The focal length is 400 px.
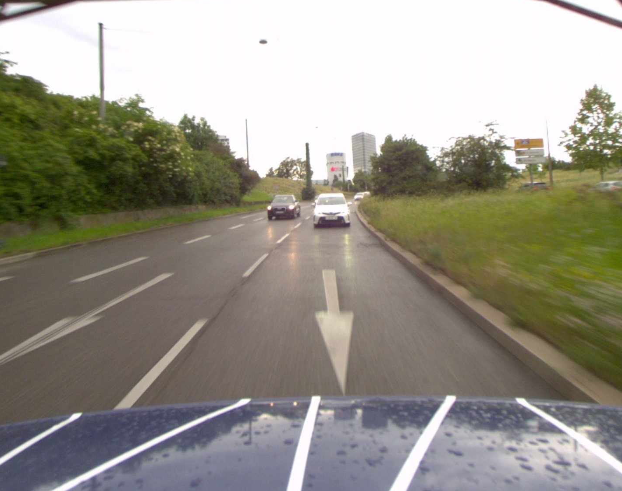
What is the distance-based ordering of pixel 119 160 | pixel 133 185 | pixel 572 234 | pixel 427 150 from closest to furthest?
pixel 572 234, pixel 119 160, pixel 133 185, pixel 427 150

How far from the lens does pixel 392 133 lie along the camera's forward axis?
64.7 meters

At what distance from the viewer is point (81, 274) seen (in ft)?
30.7

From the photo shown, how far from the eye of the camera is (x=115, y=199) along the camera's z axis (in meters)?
19.6

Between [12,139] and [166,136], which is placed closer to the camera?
[12,139]

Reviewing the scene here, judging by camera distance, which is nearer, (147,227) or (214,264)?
(214,264)

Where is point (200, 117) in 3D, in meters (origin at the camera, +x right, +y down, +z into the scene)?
(-14.94, -17.47, 52.86)

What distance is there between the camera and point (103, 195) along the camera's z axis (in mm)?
18400

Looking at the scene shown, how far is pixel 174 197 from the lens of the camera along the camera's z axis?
26.9m

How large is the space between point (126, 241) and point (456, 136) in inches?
880

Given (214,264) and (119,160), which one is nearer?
(214,264)

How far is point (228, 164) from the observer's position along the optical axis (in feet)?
130

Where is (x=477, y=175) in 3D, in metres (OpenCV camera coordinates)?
(10.86, -4.59, 25.46)

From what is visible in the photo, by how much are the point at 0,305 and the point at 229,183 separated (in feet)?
93.6

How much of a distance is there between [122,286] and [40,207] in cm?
1084

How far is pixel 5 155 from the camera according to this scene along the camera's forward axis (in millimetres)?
13239

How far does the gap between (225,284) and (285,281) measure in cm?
117

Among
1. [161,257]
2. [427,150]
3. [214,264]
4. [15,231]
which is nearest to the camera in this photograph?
[214,264]

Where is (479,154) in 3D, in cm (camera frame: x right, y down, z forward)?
(1138, -614, 2617)

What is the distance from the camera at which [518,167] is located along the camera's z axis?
28407 mm

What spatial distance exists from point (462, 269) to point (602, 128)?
48.6 m

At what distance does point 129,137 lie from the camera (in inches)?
819

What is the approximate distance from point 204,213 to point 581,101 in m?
44.0
